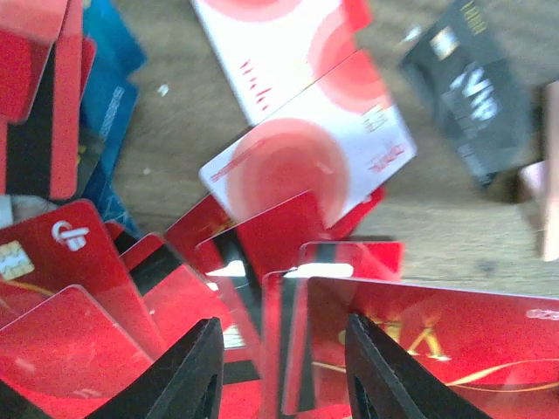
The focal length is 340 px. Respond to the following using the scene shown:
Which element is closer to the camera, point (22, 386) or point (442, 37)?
point (22, 386)

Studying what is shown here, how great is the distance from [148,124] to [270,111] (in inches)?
1.79

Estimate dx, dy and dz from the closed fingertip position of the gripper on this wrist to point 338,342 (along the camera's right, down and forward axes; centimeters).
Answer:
(1.6, 0.5, 1.0)

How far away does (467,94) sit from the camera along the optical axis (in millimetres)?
167

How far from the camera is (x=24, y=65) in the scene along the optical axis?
3.86 inches

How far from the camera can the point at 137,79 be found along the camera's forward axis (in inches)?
4.66

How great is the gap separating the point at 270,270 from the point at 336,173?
5.0 cm

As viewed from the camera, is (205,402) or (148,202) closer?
(205,402)

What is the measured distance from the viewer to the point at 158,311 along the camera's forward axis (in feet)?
0.425

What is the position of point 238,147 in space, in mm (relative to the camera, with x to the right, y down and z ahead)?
(-17, -25, 133)

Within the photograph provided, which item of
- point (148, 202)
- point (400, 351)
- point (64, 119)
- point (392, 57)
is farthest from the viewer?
point (392, 57)

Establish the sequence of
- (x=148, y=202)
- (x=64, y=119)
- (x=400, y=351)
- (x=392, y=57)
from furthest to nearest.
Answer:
(x=392, y=57), (x=148, y=202), (x=64, y=119), (x=400, y=351)

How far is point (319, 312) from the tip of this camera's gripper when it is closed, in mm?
13

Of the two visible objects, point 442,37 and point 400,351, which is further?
point 442,37

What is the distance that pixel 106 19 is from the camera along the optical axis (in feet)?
0.365

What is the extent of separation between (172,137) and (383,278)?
0.370ft

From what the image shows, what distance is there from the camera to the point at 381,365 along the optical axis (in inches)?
2.61

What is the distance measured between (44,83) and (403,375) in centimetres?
12.1

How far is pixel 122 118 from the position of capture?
0.116 metres

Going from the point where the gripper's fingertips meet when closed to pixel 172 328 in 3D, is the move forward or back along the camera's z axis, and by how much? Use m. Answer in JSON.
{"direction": "forward", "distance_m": 0.039}

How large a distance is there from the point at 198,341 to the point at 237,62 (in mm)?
99

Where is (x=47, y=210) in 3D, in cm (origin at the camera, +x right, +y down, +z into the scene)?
(-7.5, -0.1, 10.8)

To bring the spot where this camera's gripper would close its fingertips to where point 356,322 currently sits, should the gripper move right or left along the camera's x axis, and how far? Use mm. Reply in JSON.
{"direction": "right", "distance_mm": 18}

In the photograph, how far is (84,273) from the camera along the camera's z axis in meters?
0.115

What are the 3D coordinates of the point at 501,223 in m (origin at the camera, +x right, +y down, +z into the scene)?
(0.124, 0.006, 0.192)

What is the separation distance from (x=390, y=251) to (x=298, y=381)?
75mm

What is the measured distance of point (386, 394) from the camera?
6.3 cm
